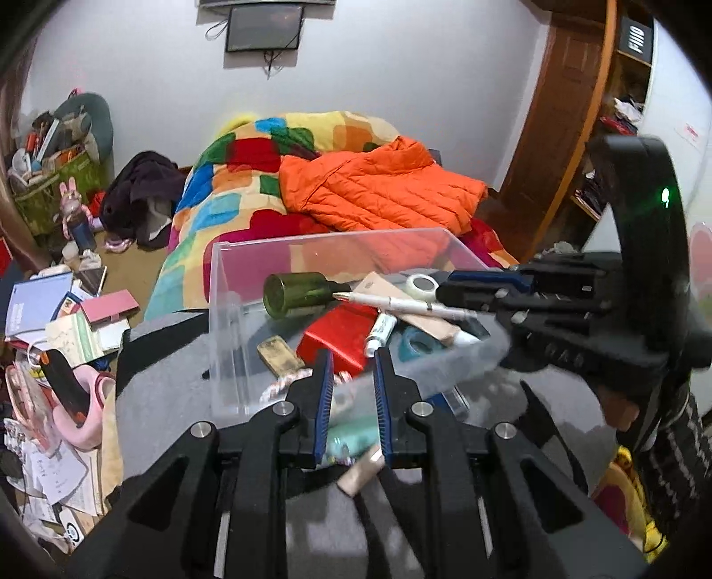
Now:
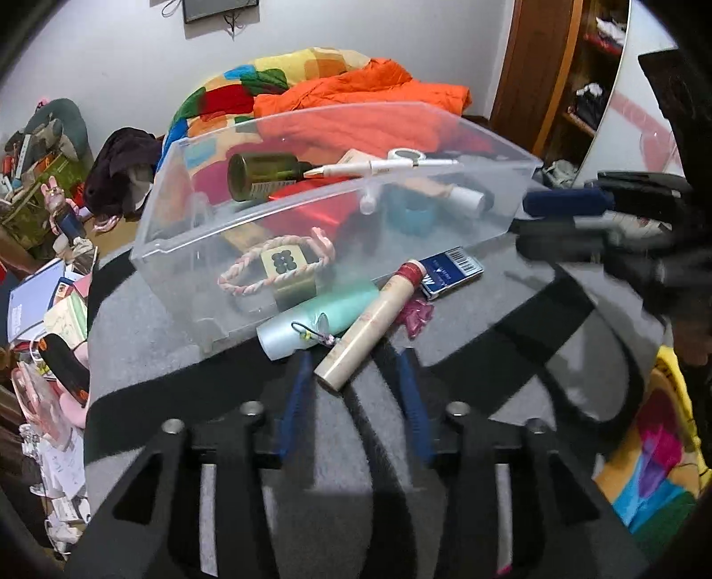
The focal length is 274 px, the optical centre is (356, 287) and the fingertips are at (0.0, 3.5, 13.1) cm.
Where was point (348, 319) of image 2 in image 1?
[363, 445]
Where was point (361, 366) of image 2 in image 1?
[370, 482]
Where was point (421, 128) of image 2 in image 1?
[437, 247]
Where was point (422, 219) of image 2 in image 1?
[427, 361]
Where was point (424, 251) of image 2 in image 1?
[425, 389]
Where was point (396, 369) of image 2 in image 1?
[392, 483]
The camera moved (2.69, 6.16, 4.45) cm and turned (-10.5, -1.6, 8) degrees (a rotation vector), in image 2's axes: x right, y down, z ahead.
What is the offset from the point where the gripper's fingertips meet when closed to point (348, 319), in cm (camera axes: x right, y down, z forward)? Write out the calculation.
Match in image 1: (363, 445)
Lens distortion: too large to triangulate
Depth by eye: about 14.4 cm
Right of the camera = (x - centre x) * depth / focal length = (348 - 356) * 14.4 / 274 = -0.4 cm
Down from the camera = (y - centre y) * depth / focal length = (319 - 287) * 14.4 / 274 = 1.7 cm
From the fingertips = (right, down, depth) - fingertips = (-0.4, 1.7, 14.4) - (0.0, 3.5, 13.1) = (-0.4, -1.8, 1.3) cm
Is that point where the fingertips would close? no
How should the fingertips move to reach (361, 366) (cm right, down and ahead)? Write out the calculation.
Match in image 1: (370, 482)
Lens distortion: too large to triangulate
Depth by eye: about 13.7 cm
Right of the camera: about 0.3 cm
Down from the camera: about 4.1 cm
From the fingertips = (right, down, depth) - fingertips = (0.3, 4.1, 13.7) - (0.0, 3.5, 13.1) = (0.3, 0.6, 0.6) cm
Is that point where the fingertips would close? yes
